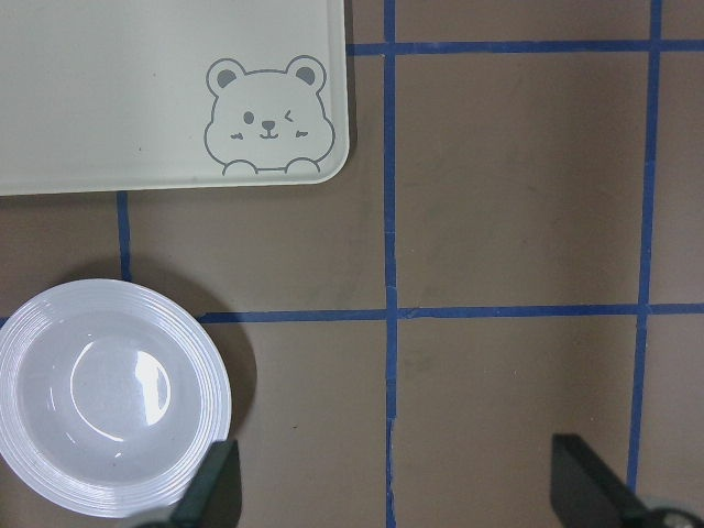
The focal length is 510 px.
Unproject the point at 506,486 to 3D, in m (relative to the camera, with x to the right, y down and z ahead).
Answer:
(0.146, 0.224, 0.501)

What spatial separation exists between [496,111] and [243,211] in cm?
24.6

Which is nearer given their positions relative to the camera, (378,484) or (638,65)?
(638,65)

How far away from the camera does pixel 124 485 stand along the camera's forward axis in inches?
18.59

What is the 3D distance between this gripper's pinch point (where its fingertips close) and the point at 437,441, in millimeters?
360

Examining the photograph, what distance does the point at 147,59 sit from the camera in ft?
1.463

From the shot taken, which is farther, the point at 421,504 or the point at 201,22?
the point at 421,504

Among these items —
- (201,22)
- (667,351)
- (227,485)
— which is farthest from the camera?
(667,351)

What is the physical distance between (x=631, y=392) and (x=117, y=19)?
585 mm

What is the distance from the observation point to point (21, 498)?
0.496 meters

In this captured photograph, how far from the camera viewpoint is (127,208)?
0.463 m

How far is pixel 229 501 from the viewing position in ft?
0.439

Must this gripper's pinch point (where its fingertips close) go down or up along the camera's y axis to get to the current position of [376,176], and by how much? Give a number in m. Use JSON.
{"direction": "up", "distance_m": 0.136}

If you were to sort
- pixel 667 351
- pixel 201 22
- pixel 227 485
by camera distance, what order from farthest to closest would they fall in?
1. pixel 667 351
2. pixel 201 22
3. pixel 227 485

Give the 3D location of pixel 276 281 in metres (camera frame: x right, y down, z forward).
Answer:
(-0.076, 0.019, 0.473)

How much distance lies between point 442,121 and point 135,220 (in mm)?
293

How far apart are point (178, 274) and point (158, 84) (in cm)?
17.1

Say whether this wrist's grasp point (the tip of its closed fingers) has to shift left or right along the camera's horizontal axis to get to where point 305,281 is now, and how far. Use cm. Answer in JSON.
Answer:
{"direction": "left", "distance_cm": 6.1}

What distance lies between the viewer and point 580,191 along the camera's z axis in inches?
18.34

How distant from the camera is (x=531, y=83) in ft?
1.487

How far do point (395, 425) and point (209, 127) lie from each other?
328mm

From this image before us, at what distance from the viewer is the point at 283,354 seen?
0.482 metres

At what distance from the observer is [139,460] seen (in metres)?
0.478

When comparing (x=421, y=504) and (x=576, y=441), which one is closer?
(x=576, y=441)

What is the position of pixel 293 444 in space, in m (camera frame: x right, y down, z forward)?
(-0.064, 0.179, 0.493)

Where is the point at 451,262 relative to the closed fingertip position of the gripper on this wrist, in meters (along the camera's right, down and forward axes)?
(0.076, -0.058, 0.313)

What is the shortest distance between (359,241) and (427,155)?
0.099 m
